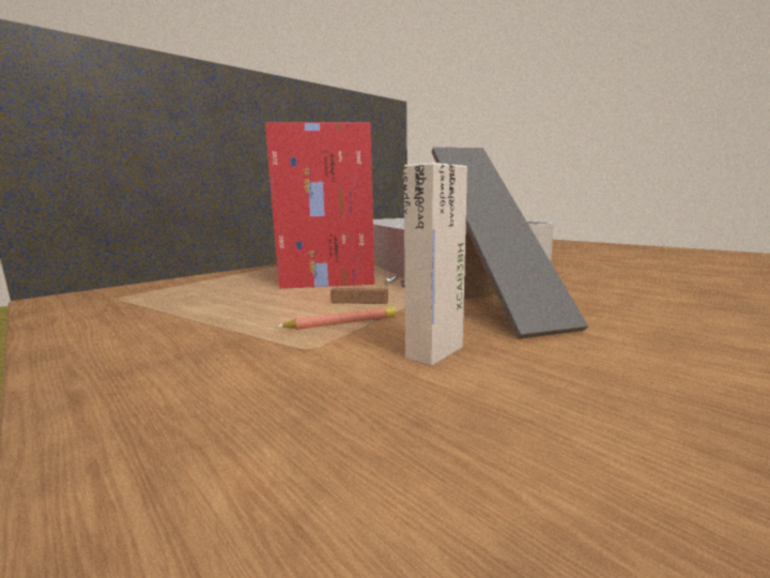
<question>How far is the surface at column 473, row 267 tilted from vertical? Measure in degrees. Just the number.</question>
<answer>0</answer>
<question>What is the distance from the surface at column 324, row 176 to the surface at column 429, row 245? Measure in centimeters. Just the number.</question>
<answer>27.1</answer>
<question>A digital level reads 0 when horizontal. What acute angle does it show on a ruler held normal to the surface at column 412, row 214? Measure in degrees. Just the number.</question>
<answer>0</answer>
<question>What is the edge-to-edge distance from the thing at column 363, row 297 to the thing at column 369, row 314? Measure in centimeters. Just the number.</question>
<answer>4.1</answer>
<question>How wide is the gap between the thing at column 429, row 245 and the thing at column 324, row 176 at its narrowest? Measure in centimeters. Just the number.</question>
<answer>21.6</answer>
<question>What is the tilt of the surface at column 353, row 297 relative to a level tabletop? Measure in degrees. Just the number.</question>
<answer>89</answer>
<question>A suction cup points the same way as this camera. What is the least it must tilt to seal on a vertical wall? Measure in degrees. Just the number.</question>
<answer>13</answer>
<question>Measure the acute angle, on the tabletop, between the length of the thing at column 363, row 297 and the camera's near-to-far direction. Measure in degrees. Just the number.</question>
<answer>82</answer>
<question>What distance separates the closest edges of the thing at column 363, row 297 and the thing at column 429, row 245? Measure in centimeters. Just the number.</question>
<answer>11.7</answer>
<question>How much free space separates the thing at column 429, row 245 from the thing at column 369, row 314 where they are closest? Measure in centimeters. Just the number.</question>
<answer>6.9</answer>
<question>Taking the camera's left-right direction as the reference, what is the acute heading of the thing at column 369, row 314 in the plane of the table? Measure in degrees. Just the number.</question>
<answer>20</answer>
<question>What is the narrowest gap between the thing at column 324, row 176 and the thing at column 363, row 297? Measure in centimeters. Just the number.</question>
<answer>7.6</answer>
